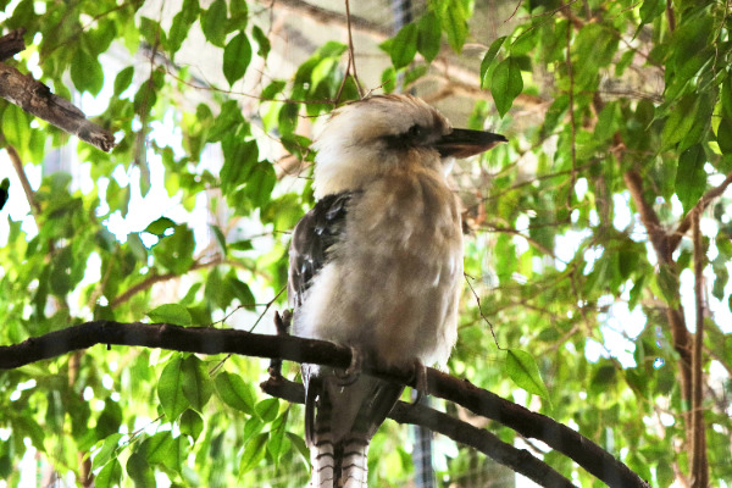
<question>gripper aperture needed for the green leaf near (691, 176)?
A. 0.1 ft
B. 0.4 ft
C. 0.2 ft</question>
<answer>A</answer>
